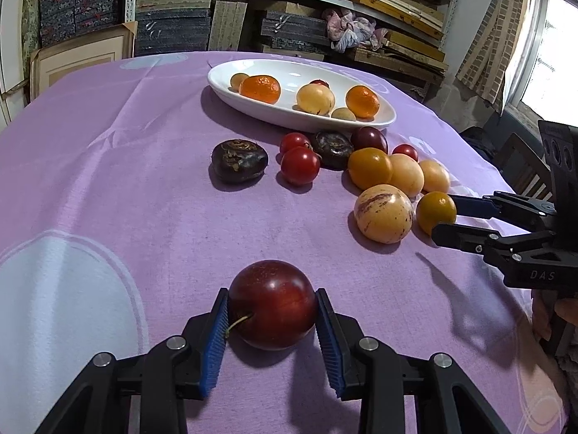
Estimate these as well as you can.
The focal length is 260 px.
Please give distance of the small red tomato at <301, 165> from the dark brown fruit at <238, 160>. Say it as you would aloud. -> Forty-seven millimetres.
Exceeds 68 millimetres in width: the small red tomato at <301, 165>? -> No.
Am I right that the dark brown fruit at <238, 160> is wider than 80 millimetres? -> No.
Depth comparison between the white plate and the dark brown fruit at <238, 160>: which is farther? -> The white plate.
What distance separates the small red tomato at <301, 165> from the camera? Say it as you would aloud. -> One hundred eighty-seven millimetres.
